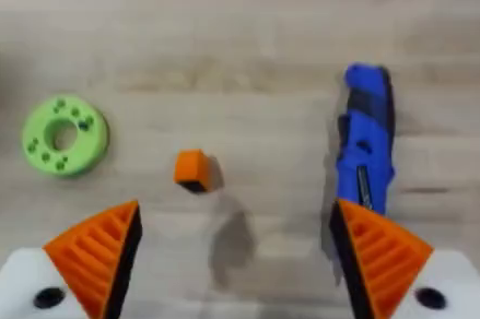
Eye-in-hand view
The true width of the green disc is 8.7 cm.
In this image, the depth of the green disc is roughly 42.5 cm.
